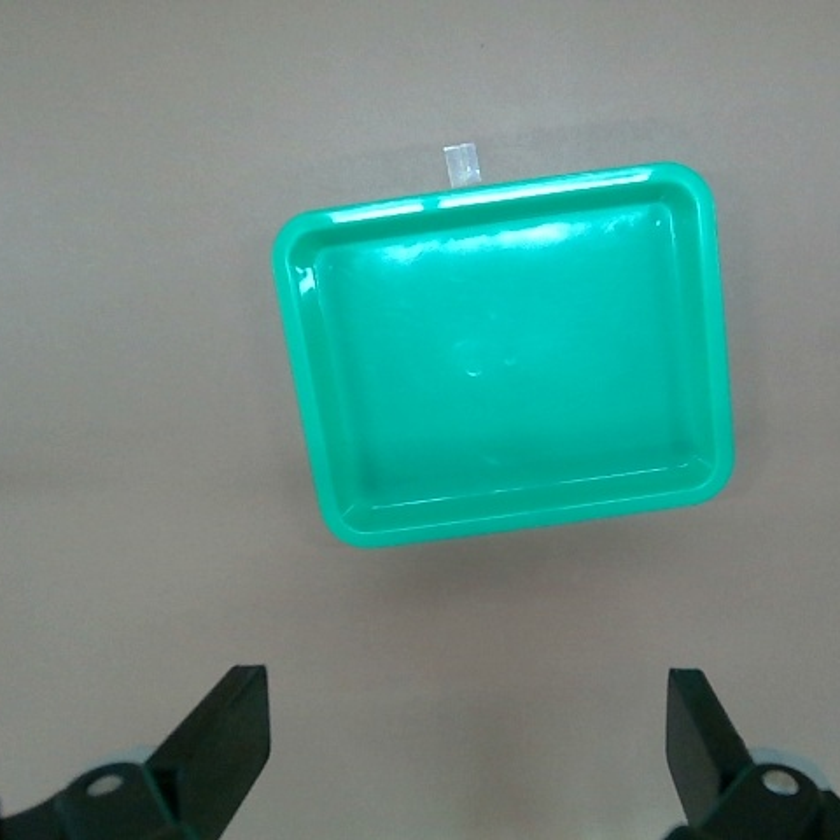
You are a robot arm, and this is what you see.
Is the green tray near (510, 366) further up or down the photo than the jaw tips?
up

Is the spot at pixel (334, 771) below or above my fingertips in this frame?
below

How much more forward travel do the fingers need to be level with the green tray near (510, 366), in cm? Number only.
39.6

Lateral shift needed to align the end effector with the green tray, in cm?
right 0.7

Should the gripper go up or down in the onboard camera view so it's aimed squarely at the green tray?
up

